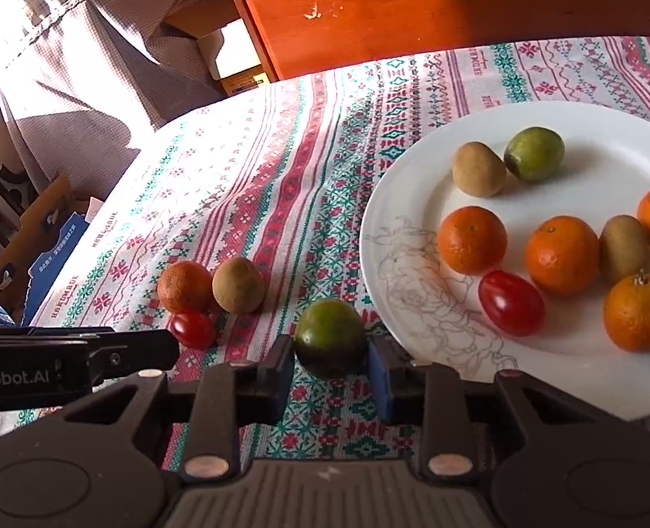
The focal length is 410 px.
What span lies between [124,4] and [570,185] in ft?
1.823

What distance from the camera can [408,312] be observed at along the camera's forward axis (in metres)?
0.165

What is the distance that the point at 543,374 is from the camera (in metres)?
0.129

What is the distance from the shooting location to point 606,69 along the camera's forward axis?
247 millimetres

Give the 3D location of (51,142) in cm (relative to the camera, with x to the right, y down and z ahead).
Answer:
(-42.2, -18.3, 51.7)

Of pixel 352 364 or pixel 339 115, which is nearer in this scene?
pixel 352 364

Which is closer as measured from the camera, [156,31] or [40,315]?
[40,315]

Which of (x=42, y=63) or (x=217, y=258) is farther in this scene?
(x=42, y=63)

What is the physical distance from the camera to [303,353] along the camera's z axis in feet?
0.462

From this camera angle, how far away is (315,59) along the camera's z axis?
1.189 feet

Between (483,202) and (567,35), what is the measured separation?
8.84 inches

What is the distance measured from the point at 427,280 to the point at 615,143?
148 millimetres

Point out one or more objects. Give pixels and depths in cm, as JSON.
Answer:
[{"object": "plate", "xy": [611, 134], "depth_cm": 19.4}, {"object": "tabletop", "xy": [250, 184], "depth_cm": 29.1}, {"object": "lime", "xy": [330, 335], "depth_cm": 13.8}]

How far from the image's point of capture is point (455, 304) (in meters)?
0.166

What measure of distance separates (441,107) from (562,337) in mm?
196

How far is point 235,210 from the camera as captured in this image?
270 mm

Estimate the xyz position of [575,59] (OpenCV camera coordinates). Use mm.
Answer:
(207, -167, 266)

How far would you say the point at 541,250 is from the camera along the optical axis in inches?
5.79
